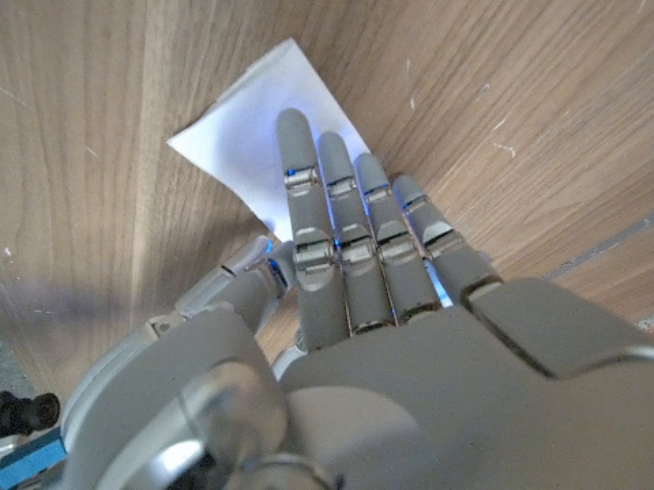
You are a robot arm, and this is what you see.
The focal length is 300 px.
Input: Tell me the distance between the surface at 635,91 and the surface at 307,86.
Output: Straight line: 170 mm.
Input: Which of the surface at 371,276 or the surface at 346,76 is the shorter distance from the camera?
Output: Pretty sure it's the surface at 371,276.
Input: How much distance separates the camera from the surface at 307,86?
Output: Depth: 141 mm.
Input: Please estimate how far the surface at 52,325 lies from the surface at 371,276.
Output: Around 330 mm.
Input: Tell which is farther away: the surface at 635,91 or the surface at 52,325.
Output: The surface at 52,325 lies farther out.
Input: Tell me if the surface at 232,191 is beyond 360 mm from the camera. (Y/N)
Output: N
Input: In this image, is the surface at 626,41 over 100 mm away from the camera? (Y/N)
Output: Y
